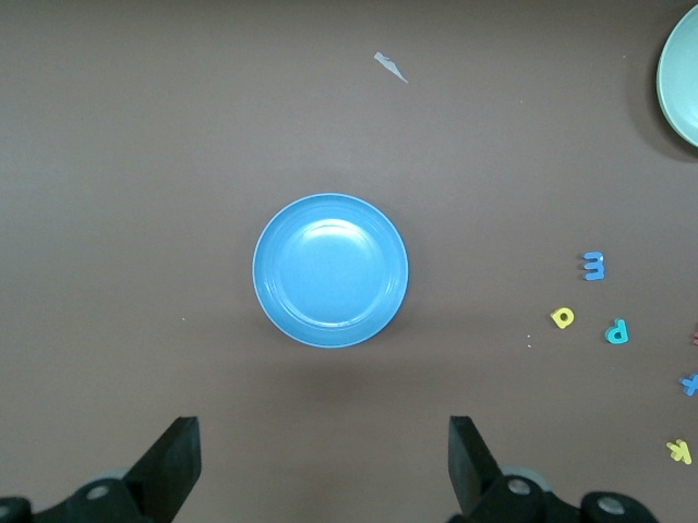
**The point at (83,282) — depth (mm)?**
568 mm.

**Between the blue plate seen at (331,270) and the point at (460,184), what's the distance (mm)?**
Straight line: 202 mm.

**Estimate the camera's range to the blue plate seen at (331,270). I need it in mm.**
553 mm or so.

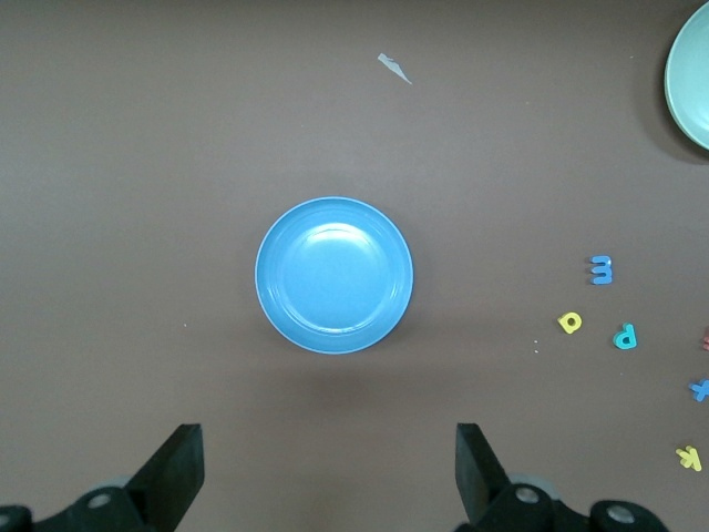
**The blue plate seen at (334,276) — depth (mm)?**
554 mm.

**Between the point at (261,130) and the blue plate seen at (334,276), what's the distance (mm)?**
Straight line: 208 mm.

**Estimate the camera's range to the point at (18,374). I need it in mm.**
581 mm or so.

